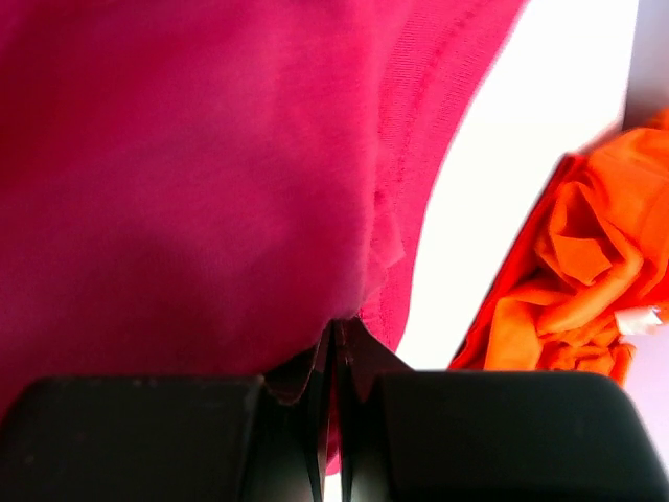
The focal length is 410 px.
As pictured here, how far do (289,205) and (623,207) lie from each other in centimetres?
20.2

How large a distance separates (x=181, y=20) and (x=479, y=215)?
0.158 m

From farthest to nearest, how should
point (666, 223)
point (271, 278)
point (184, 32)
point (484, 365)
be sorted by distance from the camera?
point (484, 365) → point (666, 223) → point (271, 278) → point (184, 32)

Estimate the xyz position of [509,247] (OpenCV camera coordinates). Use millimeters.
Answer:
(114, -1, 262)

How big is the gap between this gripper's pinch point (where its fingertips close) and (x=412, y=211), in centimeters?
5.1

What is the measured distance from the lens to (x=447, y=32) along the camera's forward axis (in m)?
0.137

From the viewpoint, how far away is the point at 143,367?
112 millimetres

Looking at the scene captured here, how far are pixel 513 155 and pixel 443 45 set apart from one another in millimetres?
76

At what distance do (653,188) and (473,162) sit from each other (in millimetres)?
121

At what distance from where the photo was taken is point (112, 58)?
8.8cm

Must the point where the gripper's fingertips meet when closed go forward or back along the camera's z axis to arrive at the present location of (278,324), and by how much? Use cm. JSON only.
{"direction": "back", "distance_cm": 3.3}

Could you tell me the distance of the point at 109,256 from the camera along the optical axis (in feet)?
0.330

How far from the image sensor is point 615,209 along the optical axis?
8.87 inches

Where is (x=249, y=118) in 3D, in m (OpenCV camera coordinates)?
(-0.021, -0.033, 0.105)

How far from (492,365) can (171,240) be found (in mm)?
270

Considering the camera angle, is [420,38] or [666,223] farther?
[666,223]

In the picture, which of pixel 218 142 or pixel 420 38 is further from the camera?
pixel 420 38

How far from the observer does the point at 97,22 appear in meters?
0.085

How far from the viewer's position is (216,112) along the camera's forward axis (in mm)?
101

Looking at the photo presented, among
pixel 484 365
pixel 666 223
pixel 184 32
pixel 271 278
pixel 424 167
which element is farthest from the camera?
pixel 484 365

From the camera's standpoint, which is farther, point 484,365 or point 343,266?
point 484,365

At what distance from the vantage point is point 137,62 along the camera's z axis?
9.0 centimetres

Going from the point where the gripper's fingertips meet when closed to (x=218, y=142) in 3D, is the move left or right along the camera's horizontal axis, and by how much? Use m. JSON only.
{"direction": "left", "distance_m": 0.028}

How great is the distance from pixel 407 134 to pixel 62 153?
105 millimetres

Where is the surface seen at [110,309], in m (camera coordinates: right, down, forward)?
(-0.056, 0.015, 0.104)

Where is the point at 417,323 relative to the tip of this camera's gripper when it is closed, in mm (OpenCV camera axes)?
(47, 20, 76)

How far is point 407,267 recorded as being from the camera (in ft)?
0.594
